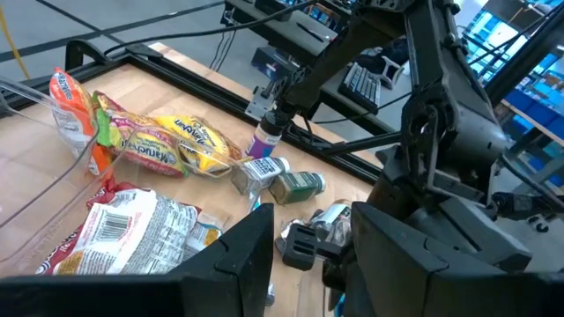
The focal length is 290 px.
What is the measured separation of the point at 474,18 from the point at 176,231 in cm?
549.0

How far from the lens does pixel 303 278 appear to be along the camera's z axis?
417mm

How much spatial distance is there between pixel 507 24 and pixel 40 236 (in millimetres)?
5685

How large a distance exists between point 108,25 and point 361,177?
2748 millimetres

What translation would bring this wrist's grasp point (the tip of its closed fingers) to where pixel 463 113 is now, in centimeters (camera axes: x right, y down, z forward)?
(12.5, -5.5, 10.4)

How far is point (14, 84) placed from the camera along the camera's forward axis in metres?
0.412

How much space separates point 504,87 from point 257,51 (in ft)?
10.042

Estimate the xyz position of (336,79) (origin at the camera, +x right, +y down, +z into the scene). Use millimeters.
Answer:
(182, -287, 1002)

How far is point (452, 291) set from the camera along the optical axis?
0.051m

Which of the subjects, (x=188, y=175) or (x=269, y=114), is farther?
(x=269, y=114)

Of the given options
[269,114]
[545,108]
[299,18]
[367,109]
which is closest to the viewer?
[269,114]

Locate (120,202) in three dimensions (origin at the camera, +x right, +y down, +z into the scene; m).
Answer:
(-0.165, 0.042, 0.285)

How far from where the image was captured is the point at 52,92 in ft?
1.157

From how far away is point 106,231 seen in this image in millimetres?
261

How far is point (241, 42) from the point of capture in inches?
146.26

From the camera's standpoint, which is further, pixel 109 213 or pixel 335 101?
pixel 335 101

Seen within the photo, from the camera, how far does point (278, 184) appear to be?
513 mm

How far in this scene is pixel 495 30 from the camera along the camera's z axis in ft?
13.984

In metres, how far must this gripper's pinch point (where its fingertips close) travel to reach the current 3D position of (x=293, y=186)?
0.395

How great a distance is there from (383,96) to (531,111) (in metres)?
3.490

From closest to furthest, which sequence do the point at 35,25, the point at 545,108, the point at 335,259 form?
the point at 335,259 < the point at 35,25 < the point at 545,108

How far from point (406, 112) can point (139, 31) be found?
9.864 feet

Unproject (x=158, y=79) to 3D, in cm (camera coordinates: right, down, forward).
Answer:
(-28.3, -18.3, 63.6)

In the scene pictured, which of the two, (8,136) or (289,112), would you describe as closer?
(8,136)

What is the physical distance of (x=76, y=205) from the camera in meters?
0.343

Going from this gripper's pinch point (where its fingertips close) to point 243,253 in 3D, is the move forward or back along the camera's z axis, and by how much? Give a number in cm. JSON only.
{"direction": "back", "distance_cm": 4.3}

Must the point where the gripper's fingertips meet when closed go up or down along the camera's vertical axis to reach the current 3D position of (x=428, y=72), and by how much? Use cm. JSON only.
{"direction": "up", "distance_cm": 10.2}
